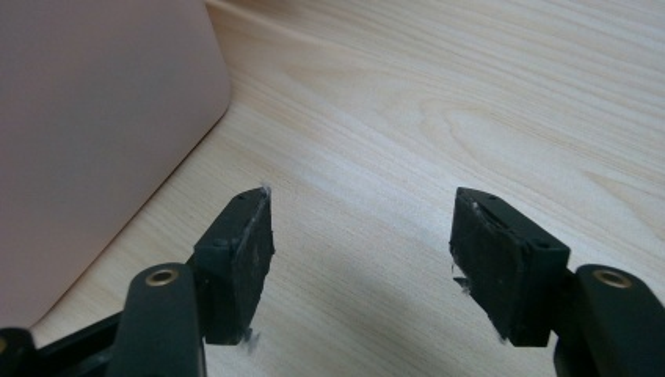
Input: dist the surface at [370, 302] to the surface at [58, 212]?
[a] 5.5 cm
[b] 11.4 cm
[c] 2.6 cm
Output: b
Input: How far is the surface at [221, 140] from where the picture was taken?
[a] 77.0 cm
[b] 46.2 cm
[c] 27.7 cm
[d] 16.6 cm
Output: d
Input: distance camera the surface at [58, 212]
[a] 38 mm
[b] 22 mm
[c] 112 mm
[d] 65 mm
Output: c
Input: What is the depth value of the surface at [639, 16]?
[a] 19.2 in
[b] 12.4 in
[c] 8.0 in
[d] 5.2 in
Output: c
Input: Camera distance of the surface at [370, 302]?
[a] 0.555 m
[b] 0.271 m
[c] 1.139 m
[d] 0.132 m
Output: d
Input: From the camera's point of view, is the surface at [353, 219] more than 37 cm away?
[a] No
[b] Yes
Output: a
